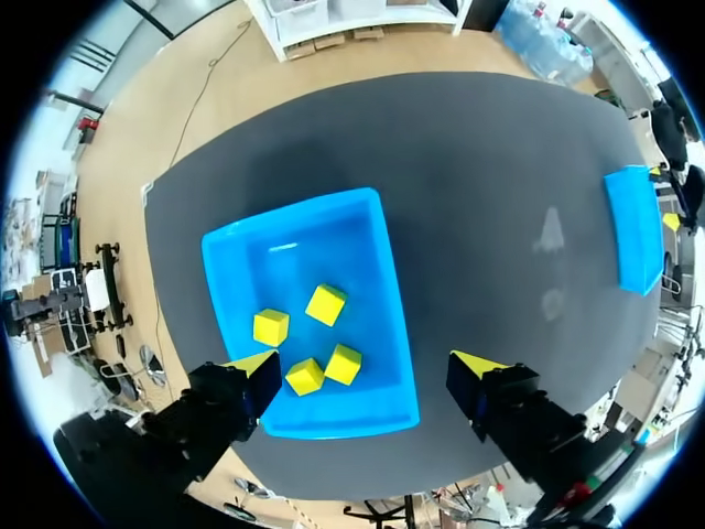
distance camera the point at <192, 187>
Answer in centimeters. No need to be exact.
The camera is 24 cm from the point at <192, 187>.
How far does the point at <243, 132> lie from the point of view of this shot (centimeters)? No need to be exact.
23 cm.
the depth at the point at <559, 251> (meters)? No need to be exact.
Estimated at 0.24 m.
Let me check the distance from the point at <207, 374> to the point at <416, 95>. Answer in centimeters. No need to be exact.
32 cm or so.
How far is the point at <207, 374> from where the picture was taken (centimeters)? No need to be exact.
Close to 6 cm.
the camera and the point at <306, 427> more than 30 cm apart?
No.
